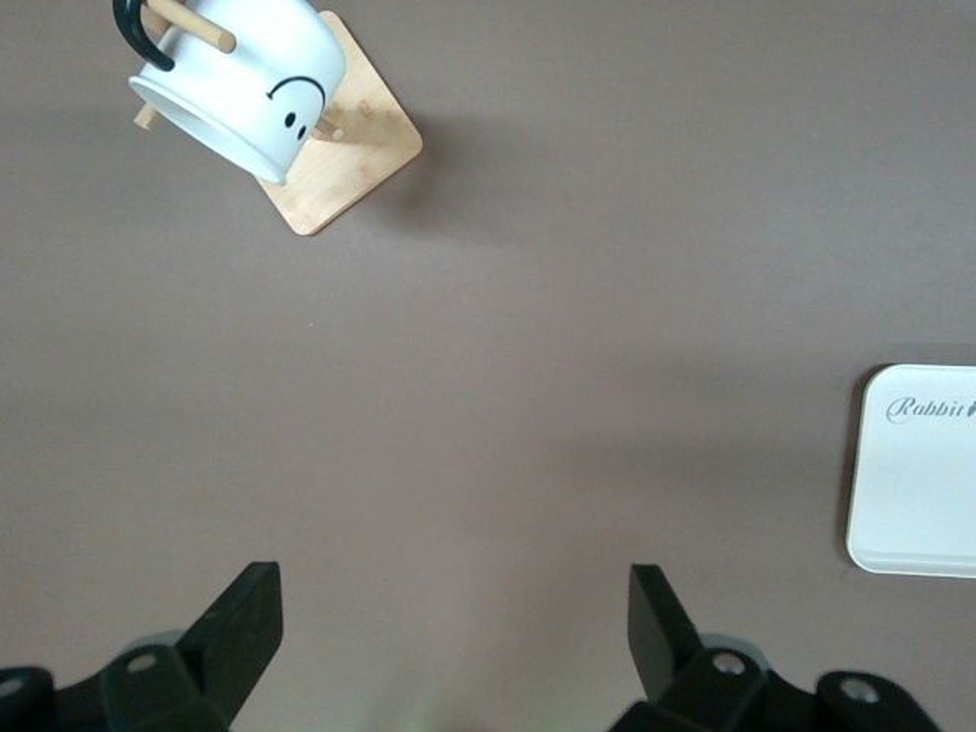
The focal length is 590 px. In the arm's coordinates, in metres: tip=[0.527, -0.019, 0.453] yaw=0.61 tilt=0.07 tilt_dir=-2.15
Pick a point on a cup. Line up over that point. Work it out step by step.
Cup: pixel (252, 102)
Where the gripper would land: (513, 381)
Offset right in the image ~ -0.127 m
Offset up in the image ~ 0.189 m
Image right, in the arm's axes = (cos(yaw), sin(yaw)) = (cos(0.61), sin(0.61)) = (0.820, 0.573)
Image up, in the arm's axes = (-sin(yaw), cos(yaw)) = (-0.573, 0.820)
Move = offset right * image right + offset up * image up = -0.127 * (0.820, 0.573) + 0.189 * (-0.573, 0.820) = (-0.212, 0.082) m
New position = tip + move = (0.527, -0.019) + (-0.212, 0.082) = (0.315, 0.063) m
Distance to move = sqrt((-0.212)**2 + 0.082**2) = 0.227 m
Lined up to begin with (within 0.02 m)? 0.227 >= 0.02, so no
